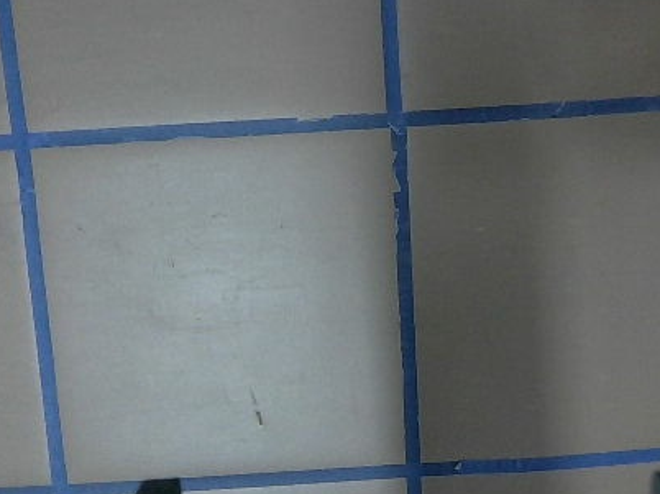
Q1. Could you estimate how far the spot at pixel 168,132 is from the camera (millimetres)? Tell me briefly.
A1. Estimated at 484 millimeters.

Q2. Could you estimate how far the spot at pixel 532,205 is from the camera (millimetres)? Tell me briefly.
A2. Estimated at 490 millimeters.

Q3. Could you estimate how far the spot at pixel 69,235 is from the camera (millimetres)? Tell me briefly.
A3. Estimated at 498 millimeters.

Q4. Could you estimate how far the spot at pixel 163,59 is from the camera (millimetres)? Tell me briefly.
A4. Estimated at 476 millimeters.

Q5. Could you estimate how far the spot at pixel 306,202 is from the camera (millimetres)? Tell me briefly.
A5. Estimated at 492 millimeters.

